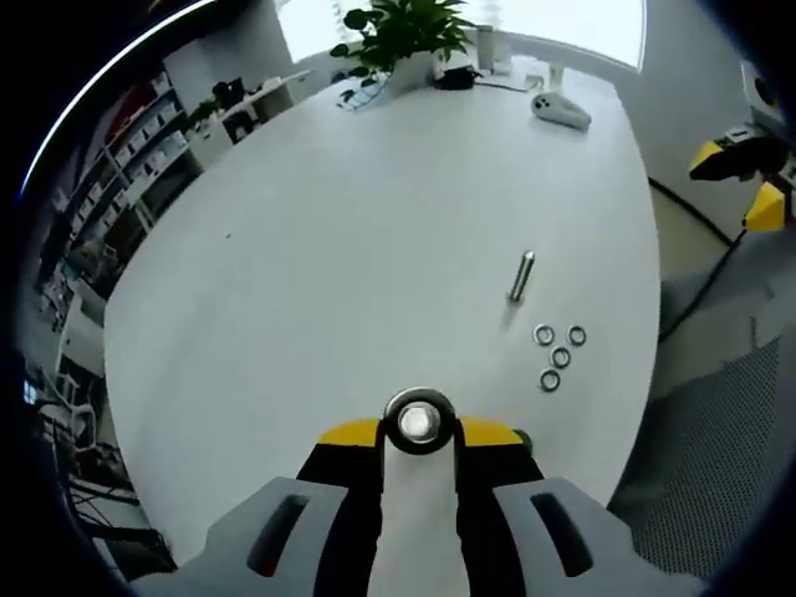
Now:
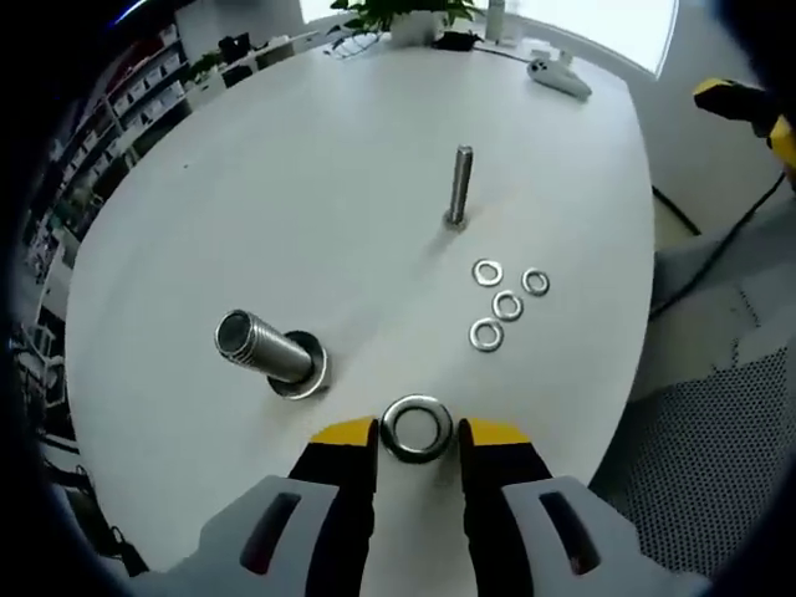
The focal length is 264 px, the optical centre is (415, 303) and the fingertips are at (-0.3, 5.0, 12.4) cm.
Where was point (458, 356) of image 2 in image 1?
[532, 398]
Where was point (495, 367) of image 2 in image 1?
[555, 403]
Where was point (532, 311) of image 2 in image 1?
[577, 358]
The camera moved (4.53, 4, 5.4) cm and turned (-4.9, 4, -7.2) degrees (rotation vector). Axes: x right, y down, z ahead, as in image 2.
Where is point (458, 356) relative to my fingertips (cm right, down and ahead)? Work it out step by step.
In image 1: (532, 398)
Lens distortion: too large to triangulate
Depth by eye ≈ 13.7 cm
Right of the camera = (x − centre x) × depth ÷ focal length = (458 − 415) × 13.7 ÷ 264 = 2.2 cm
Down from the camera = (y − centre y) × depth ÷ focal length = (356 − 303) × 13.7 ÷ 264 = 2.8 cm
Offset = (right, down, depth) − fingertips = (2.2, 2.8, 13.7) − (-0.3, 5.0, 12.4) = (2.5, -2.2, 1.3) cm
Between the fingers? no
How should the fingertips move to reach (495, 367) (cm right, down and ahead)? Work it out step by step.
In image 1: (555, 403)
Lens distortion: too large to triangulate
Depth by eye ≈ 13.4 cm
Right of the camera ≈ 4.3 cm
Down from the camera ≈ 3.4 cm
Offset = (right, down, depth) − fingertips = (4.3, 3.4, 13.4) − (-0.3, 5.0, 12.4) = (4.6, -1.6, 1.0) cm
Between the fingers? maybe
